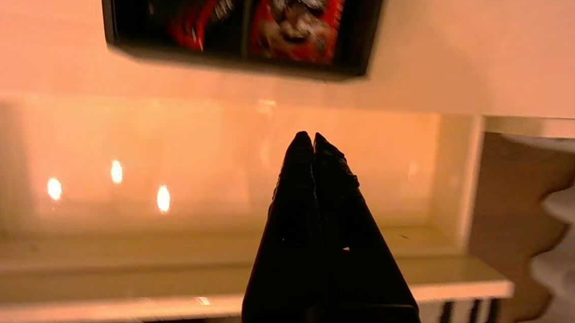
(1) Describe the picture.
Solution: A black gripper points toward a pale, glossy recessed surface with bright light reflections, below a black tray containing red items.
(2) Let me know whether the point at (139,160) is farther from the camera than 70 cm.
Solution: No.
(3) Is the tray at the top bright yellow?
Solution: No, it's black.
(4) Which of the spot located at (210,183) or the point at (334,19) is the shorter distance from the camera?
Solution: point at (334,19)
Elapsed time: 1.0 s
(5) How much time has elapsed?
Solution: The elapsed time is 1.0 s.
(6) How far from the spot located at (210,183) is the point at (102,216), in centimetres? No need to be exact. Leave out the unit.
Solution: 13
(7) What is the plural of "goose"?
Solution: Geese.
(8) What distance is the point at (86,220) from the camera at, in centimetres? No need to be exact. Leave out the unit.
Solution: 37
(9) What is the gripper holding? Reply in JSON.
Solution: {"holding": null}
